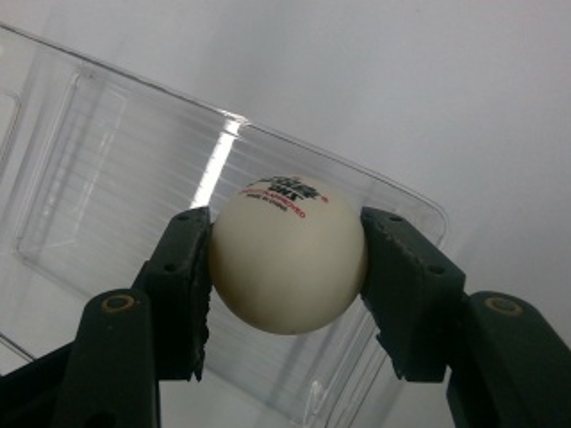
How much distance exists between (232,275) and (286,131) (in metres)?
0.183

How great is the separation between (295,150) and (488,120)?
4.31 inches

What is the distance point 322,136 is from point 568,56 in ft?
0.442

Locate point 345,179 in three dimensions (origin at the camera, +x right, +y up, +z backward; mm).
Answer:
(36, 21, -241)

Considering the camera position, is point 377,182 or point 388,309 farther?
point 377,182

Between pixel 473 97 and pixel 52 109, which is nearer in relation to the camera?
pixel 473 97

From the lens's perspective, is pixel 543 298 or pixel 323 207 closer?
pixel 323 207

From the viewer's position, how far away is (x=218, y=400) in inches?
10.23

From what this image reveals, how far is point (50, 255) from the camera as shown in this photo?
0.917 ft

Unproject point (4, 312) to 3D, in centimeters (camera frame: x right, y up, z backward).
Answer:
(-22.6, -8.0, -29.1)

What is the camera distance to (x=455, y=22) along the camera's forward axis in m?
0.227

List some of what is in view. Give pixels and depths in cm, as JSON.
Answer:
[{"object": "tray", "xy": [54, 179], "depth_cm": 27.6}, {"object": "white ping-pong ball", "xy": [288, 259], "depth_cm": 7.1}]

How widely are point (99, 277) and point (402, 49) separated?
9.93 inches

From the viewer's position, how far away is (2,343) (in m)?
0.290

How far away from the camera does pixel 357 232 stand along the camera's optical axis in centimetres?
8.3

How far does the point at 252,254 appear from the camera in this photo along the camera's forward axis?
0.073 m

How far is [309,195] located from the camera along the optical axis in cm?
7.7

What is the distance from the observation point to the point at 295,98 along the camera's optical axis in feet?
0.801
